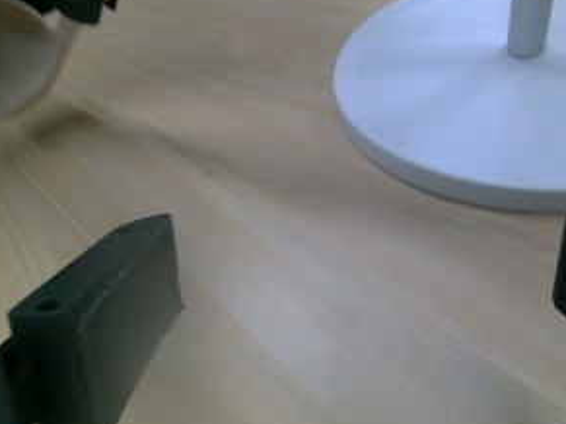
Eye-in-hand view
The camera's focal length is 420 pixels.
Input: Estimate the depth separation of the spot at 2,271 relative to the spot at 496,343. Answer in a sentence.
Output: The distance from the camera to the spot at 2,271 minus the distance to the spot at 496,343 comes out to 0.089 metres.
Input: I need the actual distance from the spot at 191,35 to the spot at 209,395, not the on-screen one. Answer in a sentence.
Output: The segment joining the spot at 191,35 and the spot at 209,395 has a length of 0.290 metres.
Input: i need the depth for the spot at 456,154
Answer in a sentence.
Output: In camera coordinates, the spot at 456,154 has a depth of 0.170 metres.
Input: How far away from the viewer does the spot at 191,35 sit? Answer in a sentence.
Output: From the viewpoint of this photo, the spot at 191,35 is 0.346 metres away.
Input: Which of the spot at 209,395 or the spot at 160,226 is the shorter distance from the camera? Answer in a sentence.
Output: Of the spot at 209,395 and the spot at 160,226, the one in front from the camera's view is the spot at 160,226.
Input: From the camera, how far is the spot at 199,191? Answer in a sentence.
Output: The distance between the camera and the spot at 199,191 comes out to 0.216 metres.
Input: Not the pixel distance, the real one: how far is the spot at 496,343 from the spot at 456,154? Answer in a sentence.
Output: In the real scene, the spot at 496,343 and the spot at 456,154 are separated by 0.078 metres, point to point.
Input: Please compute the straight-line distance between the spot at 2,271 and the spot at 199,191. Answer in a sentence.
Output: Measured point to point, the spot at 2,271 and the spot at 199,191 are 0.100 metres apart.
